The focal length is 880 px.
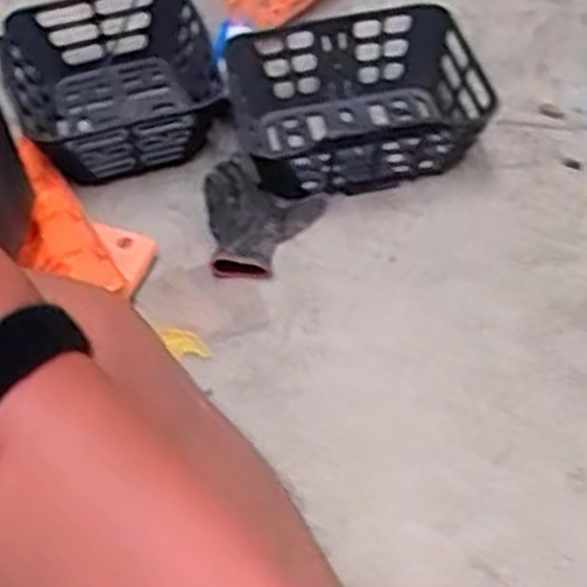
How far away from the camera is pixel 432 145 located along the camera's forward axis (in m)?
1.097

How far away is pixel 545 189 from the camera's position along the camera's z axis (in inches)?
42.67

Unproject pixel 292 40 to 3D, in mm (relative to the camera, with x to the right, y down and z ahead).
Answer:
(-1, -327, 1146)

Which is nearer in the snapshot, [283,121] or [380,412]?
[380,412]

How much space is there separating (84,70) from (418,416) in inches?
28.33

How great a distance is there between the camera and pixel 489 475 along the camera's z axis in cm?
86.8

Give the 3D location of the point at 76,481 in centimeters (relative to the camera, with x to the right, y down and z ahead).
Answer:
(-6.4, 5.5, 26.0)

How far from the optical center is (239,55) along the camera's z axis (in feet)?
3.872

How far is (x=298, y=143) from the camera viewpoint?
3.852 feet

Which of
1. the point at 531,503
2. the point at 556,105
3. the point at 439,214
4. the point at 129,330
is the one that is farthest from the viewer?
the point at 556,105

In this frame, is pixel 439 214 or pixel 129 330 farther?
pixel 439 214

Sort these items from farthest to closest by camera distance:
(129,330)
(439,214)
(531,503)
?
(439,214) > (531,503) > (129,330)

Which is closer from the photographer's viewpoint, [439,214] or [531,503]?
[531,503]

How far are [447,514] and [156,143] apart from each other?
24.09 inches

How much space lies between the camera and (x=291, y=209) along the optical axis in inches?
42.92

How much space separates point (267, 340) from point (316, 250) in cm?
13.9

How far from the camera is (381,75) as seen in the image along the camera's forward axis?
3.929ft

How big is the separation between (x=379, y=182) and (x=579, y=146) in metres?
0.270

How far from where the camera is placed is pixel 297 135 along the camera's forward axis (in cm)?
117.7

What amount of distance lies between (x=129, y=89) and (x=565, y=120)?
60.4 cm

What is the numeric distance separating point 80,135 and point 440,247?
499 millimetres

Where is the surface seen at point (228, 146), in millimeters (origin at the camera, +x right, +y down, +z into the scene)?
(-85, -195, 1173)

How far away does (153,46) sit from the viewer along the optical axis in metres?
1.268
